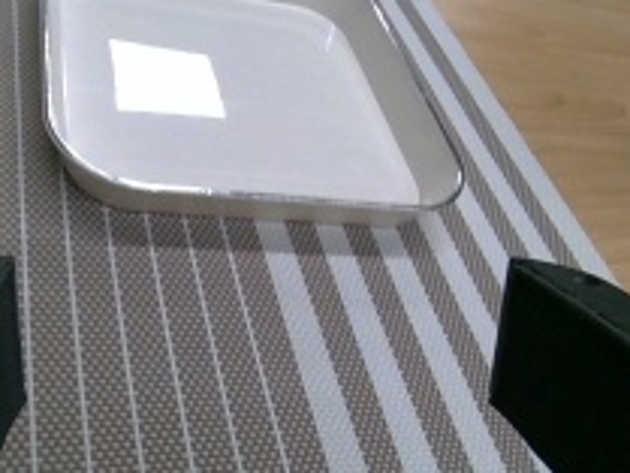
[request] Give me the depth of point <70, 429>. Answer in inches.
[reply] 5.9 inches
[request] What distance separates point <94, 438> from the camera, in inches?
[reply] 6.0 inches
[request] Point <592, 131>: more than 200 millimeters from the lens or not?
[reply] Yes
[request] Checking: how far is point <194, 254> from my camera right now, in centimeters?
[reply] 20.1 centimeters
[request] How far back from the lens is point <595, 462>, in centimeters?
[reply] 7.9 centimeters
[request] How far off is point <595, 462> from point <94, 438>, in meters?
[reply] 0.114 meters
